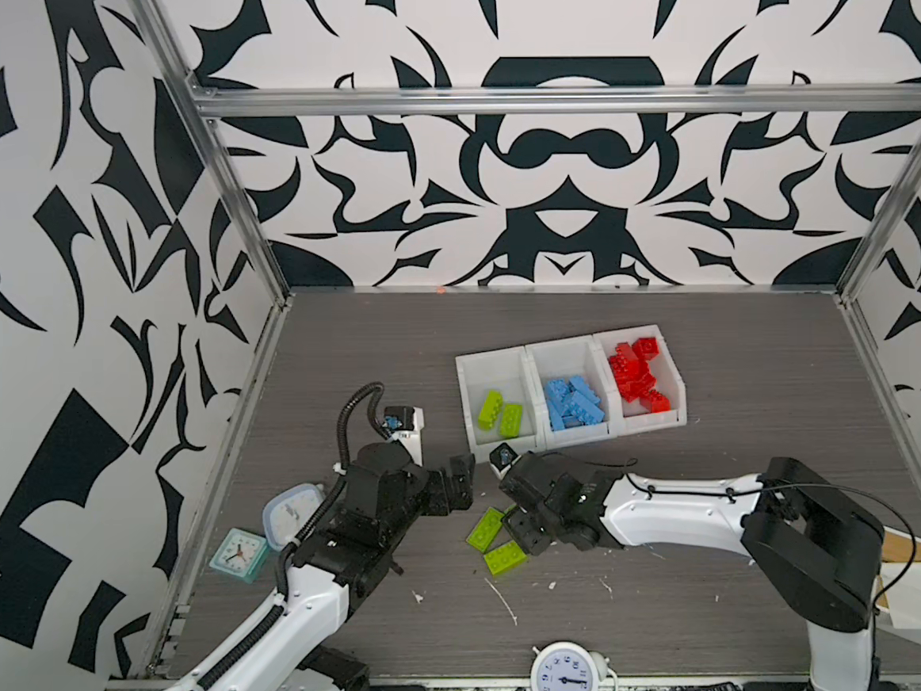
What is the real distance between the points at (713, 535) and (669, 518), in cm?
4.5
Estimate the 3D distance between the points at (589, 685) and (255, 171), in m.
0.977
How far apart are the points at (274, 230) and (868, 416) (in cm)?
115.7
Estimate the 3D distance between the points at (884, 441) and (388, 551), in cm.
87.0
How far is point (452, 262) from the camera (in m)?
1.236
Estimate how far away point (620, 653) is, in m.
0.806
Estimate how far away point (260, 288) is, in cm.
124.1
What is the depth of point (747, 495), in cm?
53.1
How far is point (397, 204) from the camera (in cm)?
112.7
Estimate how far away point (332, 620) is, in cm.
56.8
